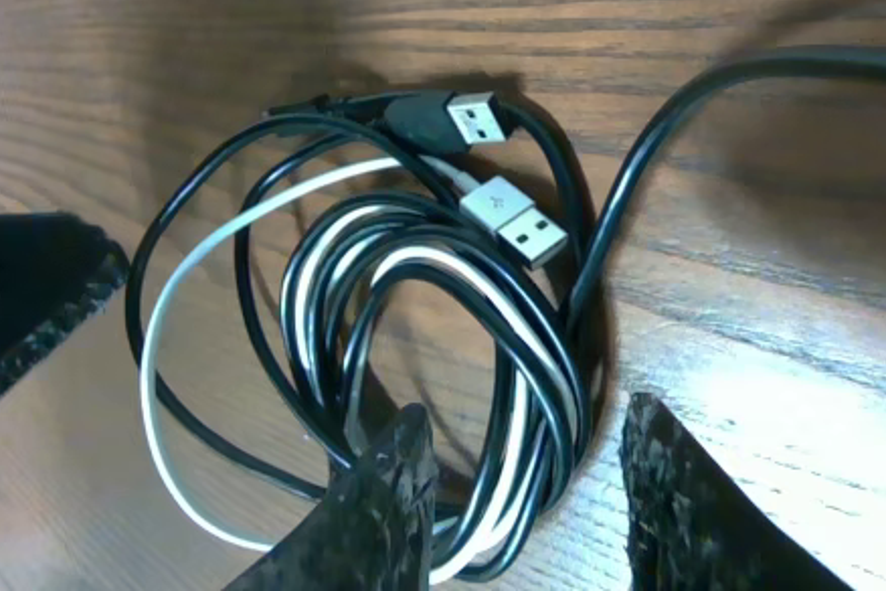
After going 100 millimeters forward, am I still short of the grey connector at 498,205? Nope
